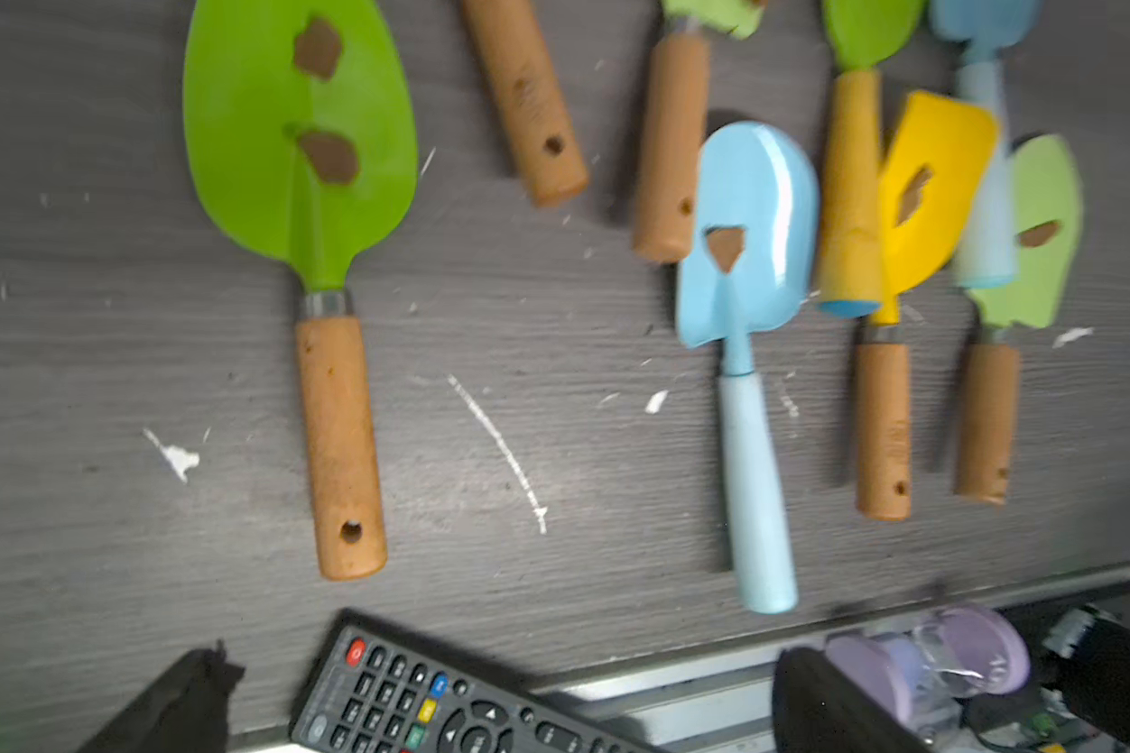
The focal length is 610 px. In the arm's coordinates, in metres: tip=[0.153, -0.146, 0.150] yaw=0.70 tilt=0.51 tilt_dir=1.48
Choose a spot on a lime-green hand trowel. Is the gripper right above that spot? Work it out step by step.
Lime-green hand trowel: pixel (301, 138)
Spot straight below the gripper: (365, 478)
Gap right in the image ≈ -0.014 m
Gap up in the image ≈ 0.101 m
Image right, in the arm's axes = (cos(yaw), sin(yaw)) = (cos(0.70), sin(0.70)) = (0.765, 0.644)
Image up, in the arm's axes = (-sin(yaw), cos(yaw)) = (-0.644, 0.765)
Move = gap right × image right + gap up × image up = -0.014 × (0.765, 0.644) + 0.101 × (-0.644, 0.765) = (-0.076, 0.068) m
Target = tip + move = (0.153, -0.146) + (-0.076, 0.068) = (0.077, -0.078) m
Distance to move = √((-0.076)² + 0.068²) = 0.102 m
Lined up (within 0.02 m)? 0.102 ≥ 0.02, so no
